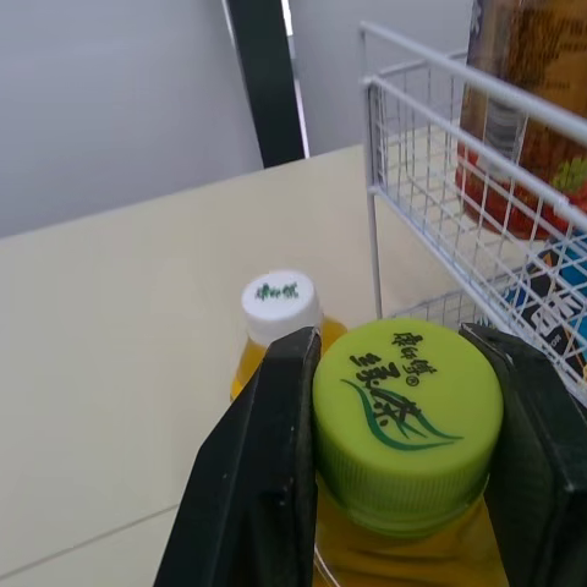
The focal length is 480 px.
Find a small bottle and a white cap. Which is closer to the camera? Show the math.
Small bottle: at (409, 396), depth ≈ 7.6 cm
White cap: at (280, 305), depth ≈ 18.1 cm
Comparison: 7.6 < 18.1
Answer: small bottle
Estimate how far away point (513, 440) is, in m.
0.07
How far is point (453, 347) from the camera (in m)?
0.08
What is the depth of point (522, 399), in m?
0.07
